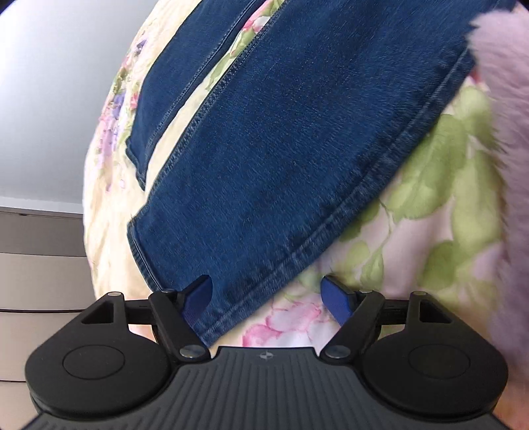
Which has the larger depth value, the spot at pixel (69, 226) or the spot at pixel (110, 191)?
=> the spot at pixel (69, 226)
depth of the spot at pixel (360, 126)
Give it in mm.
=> 112 mm
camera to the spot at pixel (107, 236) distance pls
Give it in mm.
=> 380 mm
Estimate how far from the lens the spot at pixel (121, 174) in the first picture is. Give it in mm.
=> 363 mm
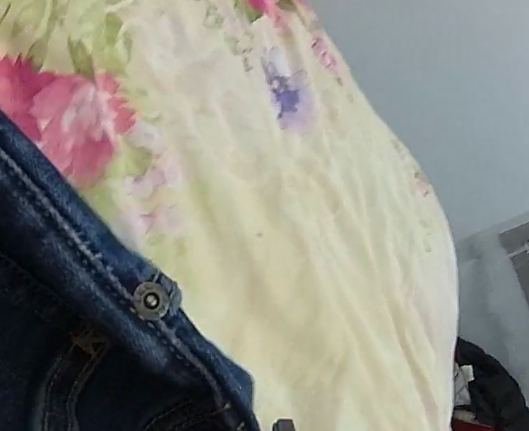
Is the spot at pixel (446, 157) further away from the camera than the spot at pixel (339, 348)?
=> yep
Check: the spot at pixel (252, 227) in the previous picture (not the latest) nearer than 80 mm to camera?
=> nope
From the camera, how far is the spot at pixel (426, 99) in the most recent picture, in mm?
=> 1742 mm
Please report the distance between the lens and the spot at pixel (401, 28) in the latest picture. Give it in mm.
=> 1643 mm
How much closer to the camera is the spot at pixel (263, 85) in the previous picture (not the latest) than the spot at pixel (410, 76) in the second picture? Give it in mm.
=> 1566 mm
